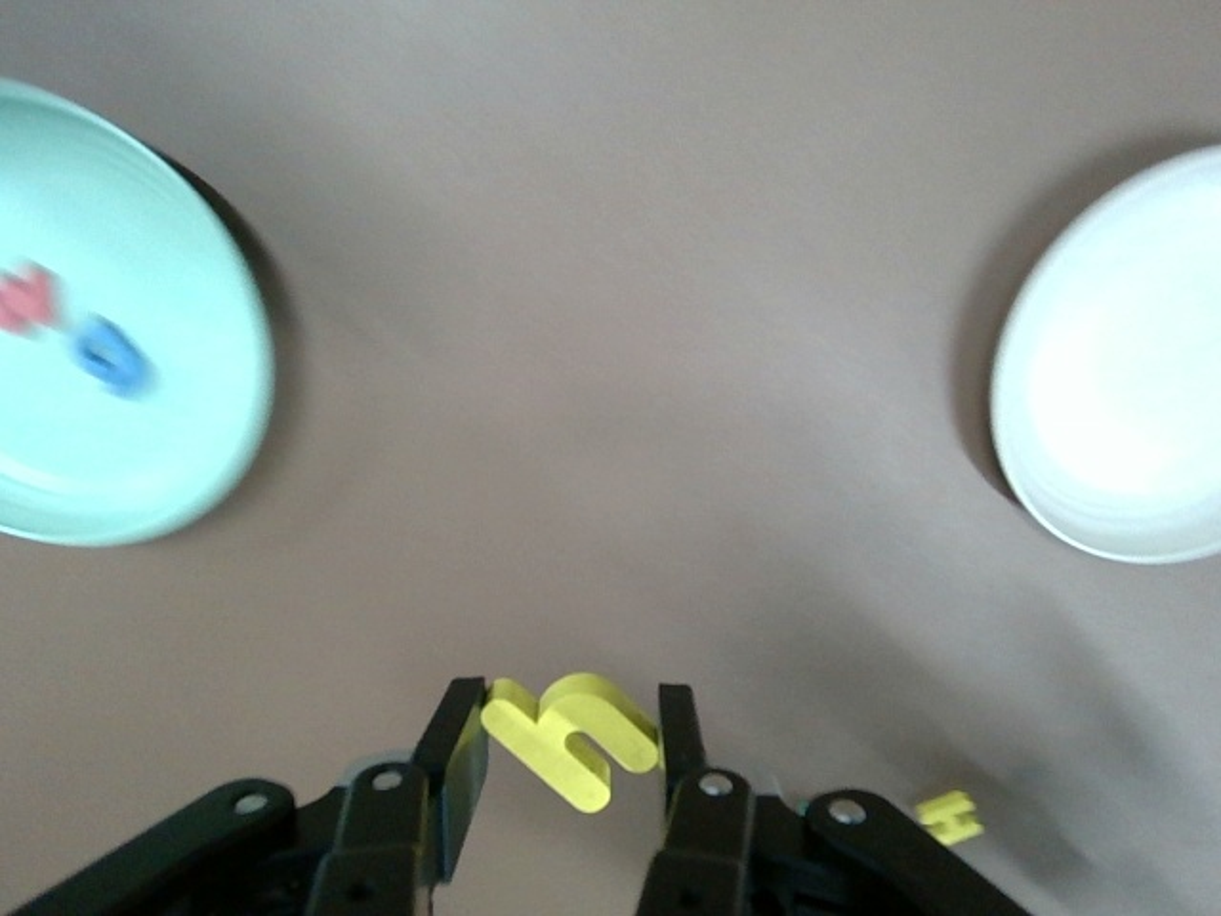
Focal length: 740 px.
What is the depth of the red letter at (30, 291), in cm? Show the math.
True span ≈ 3.0 cm
Edge pixels: (30, 266), (30, 333)
Apparent span = 333 - 266 = 67 px
Distance = focal length × true span / apparent span = 740 × 3.0 / 67 = 33.1 cm
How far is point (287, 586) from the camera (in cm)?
39.1
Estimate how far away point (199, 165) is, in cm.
32.3
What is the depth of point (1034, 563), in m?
0.407
